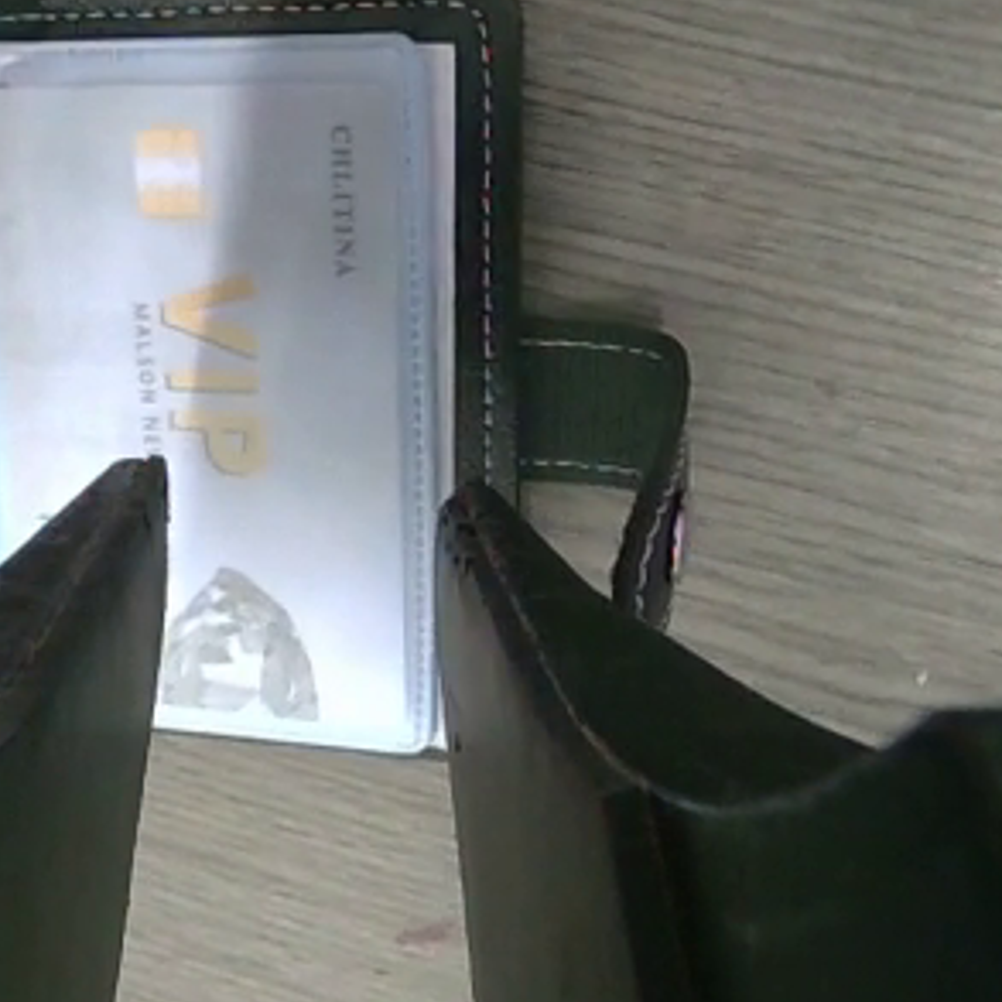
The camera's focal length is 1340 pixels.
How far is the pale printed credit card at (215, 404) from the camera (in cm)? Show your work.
Real span ≈ 8.7 cm
Edge pixels: (195, 83), (235, 725)
Span in pixels = √((235 − 195)² + (725 − 83)²) = 643 px
Distance = focal length × real span ÷ span in pixels = 1340 × 8.7 ÷ 643 = 18.1 cm
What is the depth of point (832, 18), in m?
0.146
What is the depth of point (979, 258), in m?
0.151
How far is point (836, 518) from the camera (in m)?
0.164
